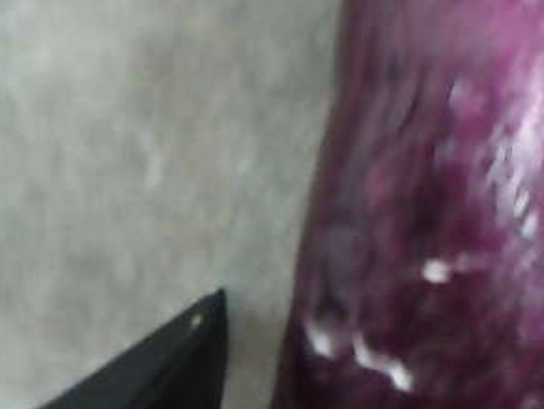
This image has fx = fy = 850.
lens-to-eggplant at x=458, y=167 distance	97 mm
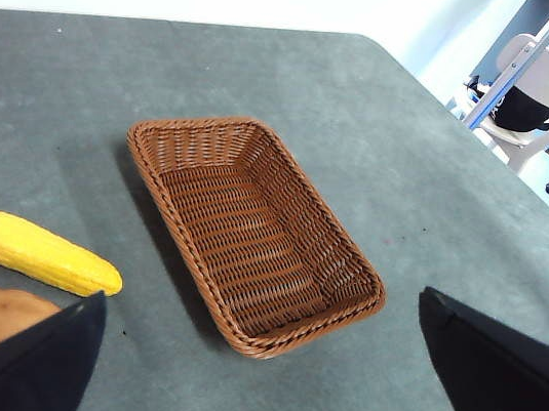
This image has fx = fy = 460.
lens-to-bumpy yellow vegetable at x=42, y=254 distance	392 mm
